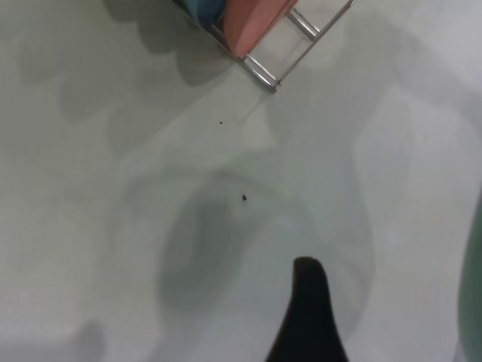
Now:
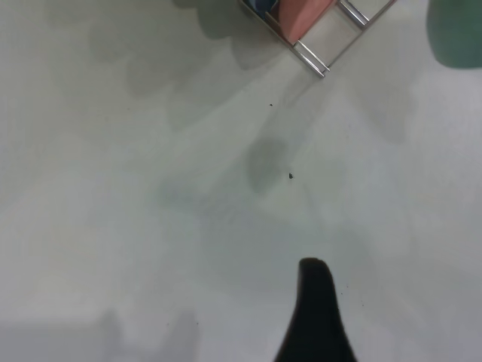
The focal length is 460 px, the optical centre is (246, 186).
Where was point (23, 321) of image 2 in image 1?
out of view
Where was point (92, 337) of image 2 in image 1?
out of view
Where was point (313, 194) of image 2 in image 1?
[268, 216]
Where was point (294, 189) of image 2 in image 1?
[247, 211]
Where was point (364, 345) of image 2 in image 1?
out of view
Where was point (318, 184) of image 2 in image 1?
[273, 204]
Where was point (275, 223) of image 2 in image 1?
[229, 249]
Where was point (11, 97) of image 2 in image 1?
out of view
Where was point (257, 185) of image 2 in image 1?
[209, 210]
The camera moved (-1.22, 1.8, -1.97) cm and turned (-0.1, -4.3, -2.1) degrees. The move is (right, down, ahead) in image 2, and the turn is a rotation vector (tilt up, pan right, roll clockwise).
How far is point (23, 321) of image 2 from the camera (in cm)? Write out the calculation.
Match in image 1: out of view, so can't triangulate
Depth by eye ≈ 28.3 cm
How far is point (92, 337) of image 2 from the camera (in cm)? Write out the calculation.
Match in image 1: out of view, so can't triangulate
Depth by eye ≈ 29.6 cm
